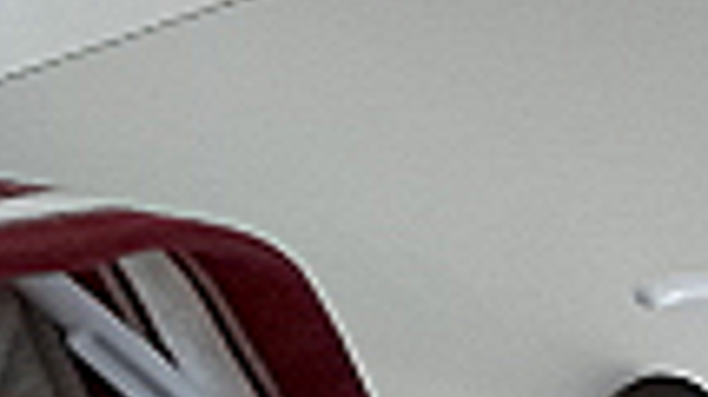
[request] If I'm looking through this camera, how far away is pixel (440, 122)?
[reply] roughly 9.7 inches
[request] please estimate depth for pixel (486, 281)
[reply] roughly 8.2 inches
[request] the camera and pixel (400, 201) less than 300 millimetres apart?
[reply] yes
